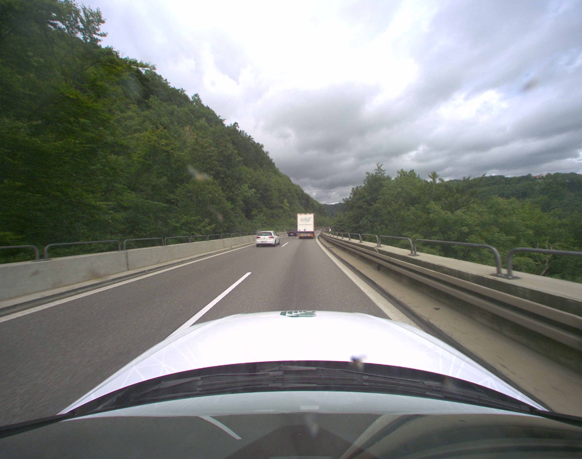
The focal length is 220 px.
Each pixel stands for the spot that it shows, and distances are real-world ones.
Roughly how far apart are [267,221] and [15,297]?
61.5 metres

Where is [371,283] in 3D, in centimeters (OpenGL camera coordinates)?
(208, -148, -593)

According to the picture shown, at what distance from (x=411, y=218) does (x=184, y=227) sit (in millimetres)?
24065

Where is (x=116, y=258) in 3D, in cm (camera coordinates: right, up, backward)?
(-611, -104, -743)

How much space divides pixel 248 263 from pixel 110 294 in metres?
5.08

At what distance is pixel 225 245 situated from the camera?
17698mm

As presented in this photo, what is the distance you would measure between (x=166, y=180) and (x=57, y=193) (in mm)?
10069

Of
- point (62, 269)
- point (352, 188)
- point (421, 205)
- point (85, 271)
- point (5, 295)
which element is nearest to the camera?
point (5, 295)

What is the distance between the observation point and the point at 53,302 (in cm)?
474

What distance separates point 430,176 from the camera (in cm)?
2734

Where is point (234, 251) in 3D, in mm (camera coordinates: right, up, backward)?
(-4356, -1652, -15542)

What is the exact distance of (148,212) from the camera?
16.8 m

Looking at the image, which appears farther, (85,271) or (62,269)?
(85,271)

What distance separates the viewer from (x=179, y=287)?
5.88m

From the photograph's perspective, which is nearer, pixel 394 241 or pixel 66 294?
pixel 66 294

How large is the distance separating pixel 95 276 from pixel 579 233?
37.6m

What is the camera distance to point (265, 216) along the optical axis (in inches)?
2515

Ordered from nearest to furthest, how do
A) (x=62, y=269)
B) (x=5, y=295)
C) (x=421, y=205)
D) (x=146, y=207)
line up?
(x=5, y=295) < (x=62, y=269) < (x=146, y=207) < (x=421, y=205)

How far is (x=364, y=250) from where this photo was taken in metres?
8.28

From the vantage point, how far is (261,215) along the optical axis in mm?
64052

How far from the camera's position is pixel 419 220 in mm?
19347

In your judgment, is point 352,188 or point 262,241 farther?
point 352,188

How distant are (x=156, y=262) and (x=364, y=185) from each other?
5951 centimetres
